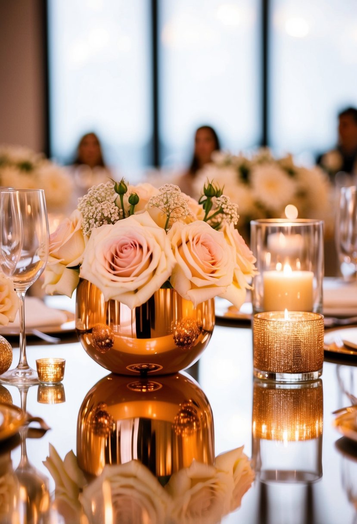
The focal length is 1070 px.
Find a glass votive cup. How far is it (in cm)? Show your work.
Position in the image: (288, 264)
Edge pixels: (287, 219), (289, 310)
Apparent size = √((289 - 287)² + (310 - 219)²) = 91 px
Physical size ≈ 11.5 cm
Depth = focal length × physical size / apparent size = 1070 × 11.5 / 91 = 135.2 cm
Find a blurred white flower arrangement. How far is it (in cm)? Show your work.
Position in the image: (271, 186)
Edge pixels: (201, 170), (331, 201)
Apparent size = √((331 - 201)² + (201 - 170)²) = 134 px
Physical size ≈ 34.0 cm
Depth = focal length × physical size / apparent size = 1070 × 34.0 / 134 = 271.5 cm
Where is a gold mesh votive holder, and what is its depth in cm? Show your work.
Position in the image: (288, 346)
Edge pixels: (253, 342), (323, 349)
Apparent size = √((323 - 253)² + (349 - 342)²) = 70 px
Physical size ≈ 8.1 cm
Depth = focal length × physical size / apparent size = 1070 × 8.1 / 70 = 123.8 cm
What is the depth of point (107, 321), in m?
1.216
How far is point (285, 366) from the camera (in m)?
1.232
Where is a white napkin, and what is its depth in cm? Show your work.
Position in the image: (39, 315)
Edge pixels: (16, 315), (66, 315)
Apparent size = 66 - 16 = 50 px
Physical size ≈ 7.3 cm
Depth = focal length × physical size / apparent size = 1070 × 7.3 / 50 = 156.2 cm
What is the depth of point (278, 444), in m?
1.049
